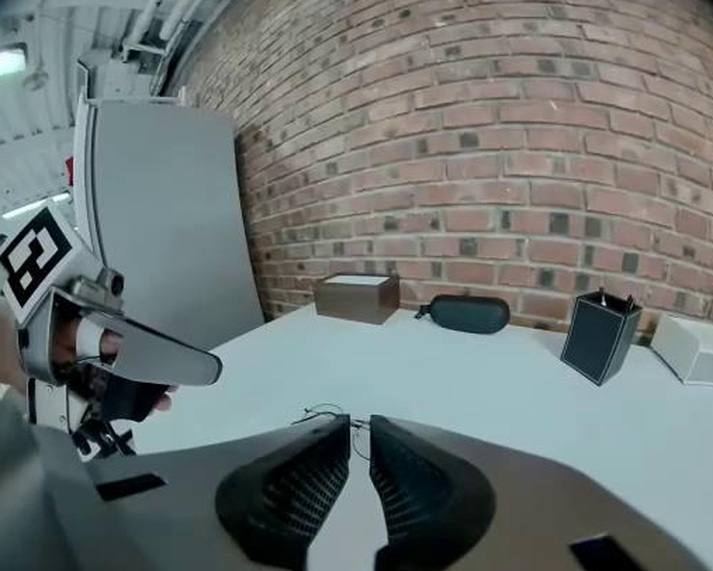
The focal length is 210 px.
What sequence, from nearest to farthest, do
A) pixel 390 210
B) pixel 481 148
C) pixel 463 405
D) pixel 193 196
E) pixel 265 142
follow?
pixel 463 405 → pixel 481 148 → pixel 390 210 → pixel 193 196 → pixel 265 142

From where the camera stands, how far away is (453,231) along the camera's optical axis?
1.519ft

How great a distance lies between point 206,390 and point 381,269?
0.50 m

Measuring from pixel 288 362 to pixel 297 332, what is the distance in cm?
12.1

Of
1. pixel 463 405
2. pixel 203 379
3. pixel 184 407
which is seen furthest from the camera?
pixel 184 407

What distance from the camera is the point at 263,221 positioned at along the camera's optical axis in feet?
2.63

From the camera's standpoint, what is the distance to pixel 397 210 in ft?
1.71

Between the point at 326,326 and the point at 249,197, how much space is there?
676 millimetres

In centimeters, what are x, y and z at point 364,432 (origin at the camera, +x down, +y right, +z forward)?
(17.5, 1.0, 21.7)

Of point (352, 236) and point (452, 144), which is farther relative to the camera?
point (352, 236)

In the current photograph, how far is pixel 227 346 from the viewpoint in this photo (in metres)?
0.45

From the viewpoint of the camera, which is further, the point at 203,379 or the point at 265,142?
the point at 265,142

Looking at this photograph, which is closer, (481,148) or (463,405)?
(463,405)

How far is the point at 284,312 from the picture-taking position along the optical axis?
2.902ft

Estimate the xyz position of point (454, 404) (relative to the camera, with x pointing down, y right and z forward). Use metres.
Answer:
(0.155, 0.132, 0.240)

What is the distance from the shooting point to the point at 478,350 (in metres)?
0.35

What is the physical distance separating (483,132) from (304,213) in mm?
541

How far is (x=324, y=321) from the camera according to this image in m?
0.54

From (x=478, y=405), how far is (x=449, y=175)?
0.46 meters

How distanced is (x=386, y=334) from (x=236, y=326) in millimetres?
613

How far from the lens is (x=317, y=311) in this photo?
584 mm

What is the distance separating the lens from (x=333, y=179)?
591 millimetres

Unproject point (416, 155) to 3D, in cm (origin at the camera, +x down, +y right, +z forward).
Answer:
(-30.8, 14.0, 45.9)
